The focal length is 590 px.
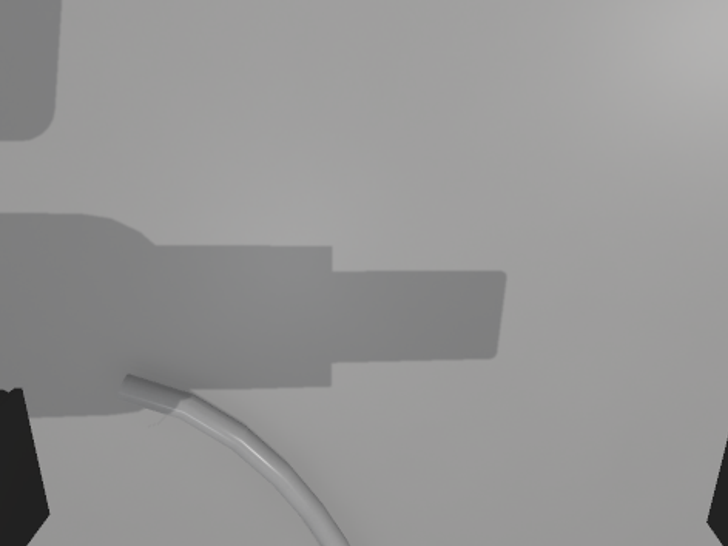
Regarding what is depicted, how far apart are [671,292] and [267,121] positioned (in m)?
0.100

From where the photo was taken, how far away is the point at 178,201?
5.12 inches

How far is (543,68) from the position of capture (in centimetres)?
11.9

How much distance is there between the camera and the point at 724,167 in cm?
12.6

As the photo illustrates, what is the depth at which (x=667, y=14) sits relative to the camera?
0.376ft

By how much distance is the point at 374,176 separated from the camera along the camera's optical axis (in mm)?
127

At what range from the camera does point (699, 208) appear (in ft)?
0.424

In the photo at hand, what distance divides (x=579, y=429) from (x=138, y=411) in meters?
0.112

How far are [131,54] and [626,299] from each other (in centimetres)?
12.0

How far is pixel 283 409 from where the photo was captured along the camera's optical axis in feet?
0.492

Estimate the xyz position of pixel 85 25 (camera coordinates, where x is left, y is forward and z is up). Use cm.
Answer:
(5.4, 11.7, 4.8)

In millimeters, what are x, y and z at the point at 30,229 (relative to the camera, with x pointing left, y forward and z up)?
(73, 133, 10)

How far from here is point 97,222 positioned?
132 mm

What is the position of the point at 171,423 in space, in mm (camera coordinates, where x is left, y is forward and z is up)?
(48, 152, -38)

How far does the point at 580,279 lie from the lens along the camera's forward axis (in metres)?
0.136
